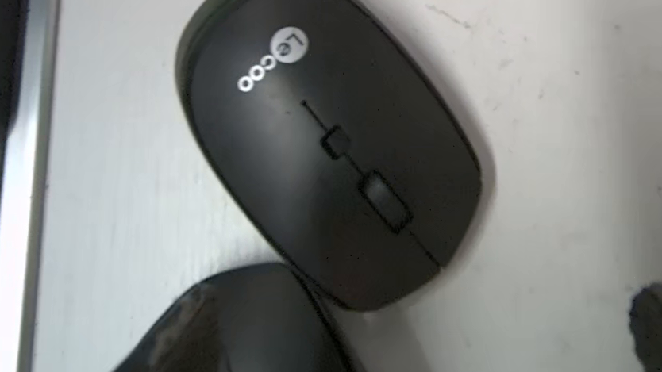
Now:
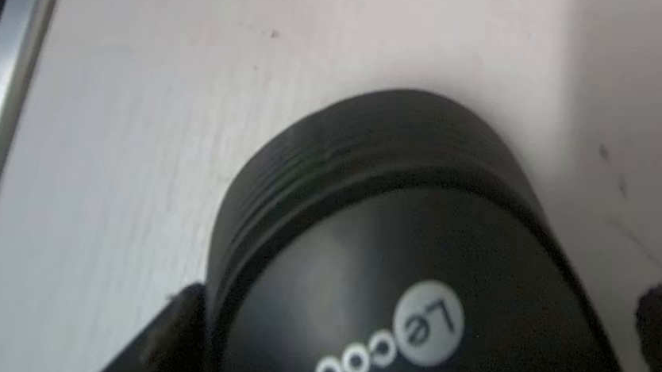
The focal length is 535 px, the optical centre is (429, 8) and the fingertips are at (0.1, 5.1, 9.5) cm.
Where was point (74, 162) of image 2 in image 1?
[98, 55]
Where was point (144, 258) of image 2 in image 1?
[155, 100]
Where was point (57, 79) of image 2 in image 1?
[75, 11]
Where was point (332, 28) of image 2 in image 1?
out of view
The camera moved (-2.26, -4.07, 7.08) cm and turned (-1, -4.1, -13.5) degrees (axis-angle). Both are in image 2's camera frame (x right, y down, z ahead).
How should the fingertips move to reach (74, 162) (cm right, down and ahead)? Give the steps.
Same point in image 1: (98, 55)
Lens distortion: small
With the camera's turn undone = (98, 55) rotated by (1, 4.1, 13.5) degrees = (148, -27)
Shift in y = -27 − 162 = -189 px
Pixels from centre = -27 − 8 = -35 px
Depth = (focal length × move down − pixels from centre × move ahead) / shift = (535 × (-4.07) − (-35) × 7.08) / (-189) = (-2177.45 − (-247.8)) / (-189) = -1929.65 / (-189) = 10.2 cm
Right of the camera ≈ -6.8 cm
Down from the camera ≈ 2.7 cm
From the fingertips = (right, down, depth) − fingertips = (-6.8, 2.7, 10.2) − (0.1, 5.1, 9.5) = (-6.9, -2.4, 0.7) cm
Between the fingers? no
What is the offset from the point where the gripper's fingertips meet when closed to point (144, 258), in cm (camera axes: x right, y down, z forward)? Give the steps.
Same point in image 1: (155, 100)
Lens distortion: small
With the camera's turn undone = (155, 100) rotated by (1, 4.1, 13.5) degrees = (190, 28)
Shift in y = 28 − 258 = -230 px
Pixels from centre = 28 − 8 = 20 px
Depth = (focal length × move down − pixels from centre × move ahead) / shift = (535 × (-4.07) − 20 × 7.08) / (-230) = (-2177.45 − 141.6) / (-230) = -2319.05 / (-230) = 10.1 cm
Right of the camera ≈ -5.4 cm
Down from the camera ≈ 4.4 cm
From the fingertips = (right, down, depth) − fingertips = (-5.4, 4.4, 10.1) − (0.1, 5.1, 9.5) = (-5.5, -0.7, 0.6) cm
Between the fingers? no
